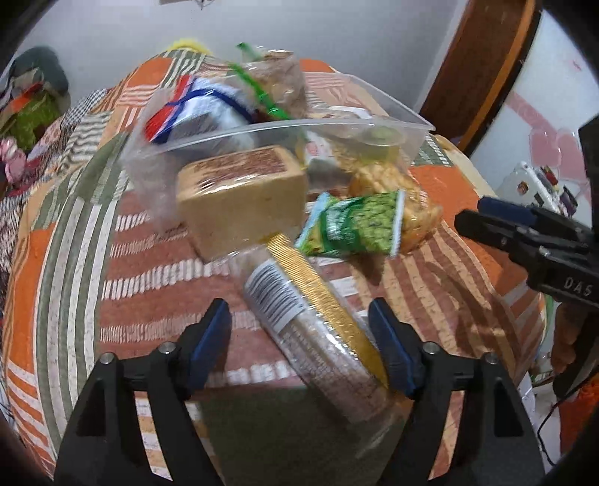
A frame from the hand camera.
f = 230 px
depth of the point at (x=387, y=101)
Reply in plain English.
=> 0.213 metres from the camera.
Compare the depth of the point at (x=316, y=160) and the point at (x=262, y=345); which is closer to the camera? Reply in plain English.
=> The point at (x=262, y=345) is nearer the lens.
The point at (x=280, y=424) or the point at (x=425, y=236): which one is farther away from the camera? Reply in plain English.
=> The point at (x=425, y=236), it's more distant.
